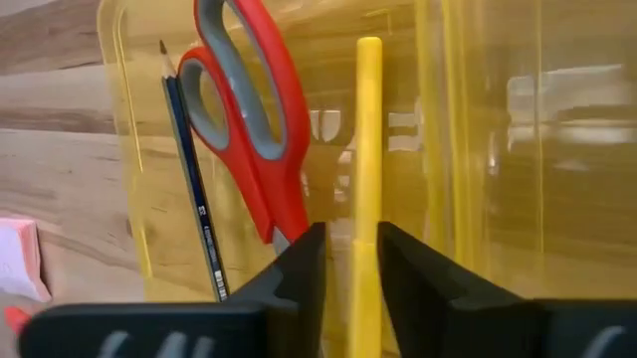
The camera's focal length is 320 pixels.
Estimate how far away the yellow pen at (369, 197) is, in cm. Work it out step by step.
Real size ≈ 1.0 cm
Opposite edges: (354, 197), (381, 197)
Size in the image = 381 - 354 = 27 px
Depth = focal length * real size / size in the image = 320 * 1.0 / 27 = 11.9 cm
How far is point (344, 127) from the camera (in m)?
0.134
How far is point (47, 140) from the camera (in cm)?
25.1
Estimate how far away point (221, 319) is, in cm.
3.4
